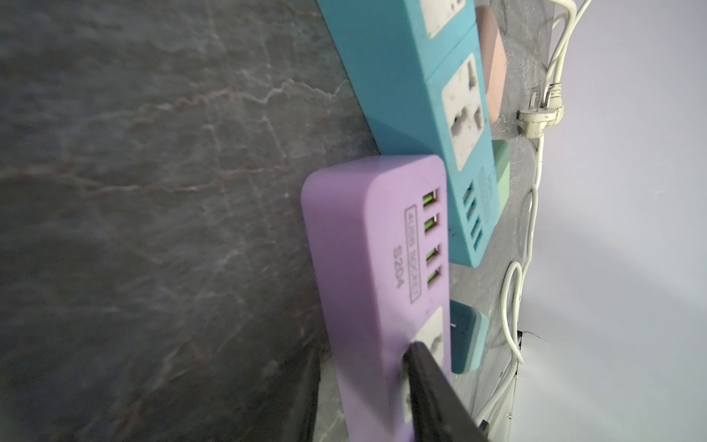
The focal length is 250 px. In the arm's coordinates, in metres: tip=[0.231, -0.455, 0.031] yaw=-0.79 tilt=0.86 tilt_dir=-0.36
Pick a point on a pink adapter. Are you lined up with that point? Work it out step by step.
Pink adapter: pixel (374, 201)
Going straight down, the gripper lands at: (355, 360)
Gap right in the picture ≈ -0.007 m (measured parallel to the ground, though from here the point appears right of the landing spot)
Gap up in the picture ≈ 0.058 m
Picture right, in the arm's axes = (cos(yaw), sin(yaw)) = (cos(-0.79), sin(-0.79)) = (0.704, -0.710)
Picture up, in the arm's axes = (-sin(yaw), cos(yaw)) = (0.710, 0.704)
Move = gap right * picture right + gap up * picture up = -0.007 * (0.704, -0.710) + 0.058 * (0.710, 0.704) = (0.036, 0.046) m
Goal = tip + move = (0.231, -0.455) + (0.036, 0.046) = (0.267, -0.409) m
Distance to move = sqrt(0.036^2 + 0.046^2) = 0.058 m
Lined up (within 0.02 m)? 0.058 >= 0.02, so no
